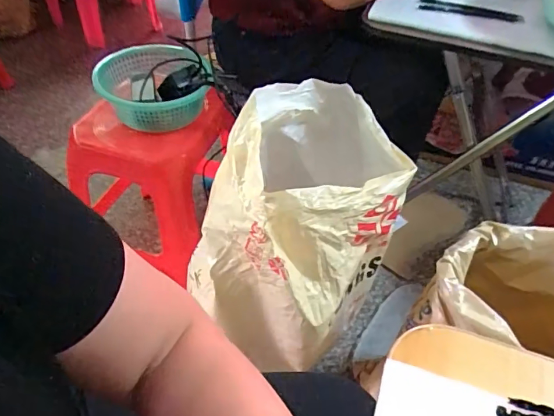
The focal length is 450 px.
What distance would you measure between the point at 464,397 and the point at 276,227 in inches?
14.55

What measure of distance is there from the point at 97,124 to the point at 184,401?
79.1 centimetres

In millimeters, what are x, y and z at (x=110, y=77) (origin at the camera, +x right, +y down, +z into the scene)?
(-377, -295, 1031)

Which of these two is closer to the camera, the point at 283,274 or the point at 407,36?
the point at 283,274

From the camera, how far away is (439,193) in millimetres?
1591

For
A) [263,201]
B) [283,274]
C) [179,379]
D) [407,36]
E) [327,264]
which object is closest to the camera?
[179,379]

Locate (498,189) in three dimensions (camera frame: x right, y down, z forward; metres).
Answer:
(0.738, -0.063, 1.515)

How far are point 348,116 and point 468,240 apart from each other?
313mm

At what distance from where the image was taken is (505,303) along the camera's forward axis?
32.71 inches

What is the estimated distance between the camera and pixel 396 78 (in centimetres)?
93.4

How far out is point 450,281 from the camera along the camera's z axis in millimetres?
662

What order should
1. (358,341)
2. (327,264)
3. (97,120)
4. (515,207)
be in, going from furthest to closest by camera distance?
1. (515,207)
2. (358,341)
3. (97,120)
4. (327,264)

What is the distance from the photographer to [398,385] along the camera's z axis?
0.337 meters

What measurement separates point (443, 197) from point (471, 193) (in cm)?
9.1

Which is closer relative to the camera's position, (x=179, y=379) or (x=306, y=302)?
(x=179, y=379)

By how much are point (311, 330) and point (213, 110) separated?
20.91 inches

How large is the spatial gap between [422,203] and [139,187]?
3.445ft

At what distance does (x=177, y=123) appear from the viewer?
3.025 ft

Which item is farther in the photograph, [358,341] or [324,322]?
[358,341]

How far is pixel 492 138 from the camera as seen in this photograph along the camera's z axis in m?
0.977

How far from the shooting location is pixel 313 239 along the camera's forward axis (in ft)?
2.118

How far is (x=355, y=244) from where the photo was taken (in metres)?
0.737

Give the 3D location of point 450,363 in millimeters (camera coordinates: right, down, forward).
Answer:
(142, 127, 373)
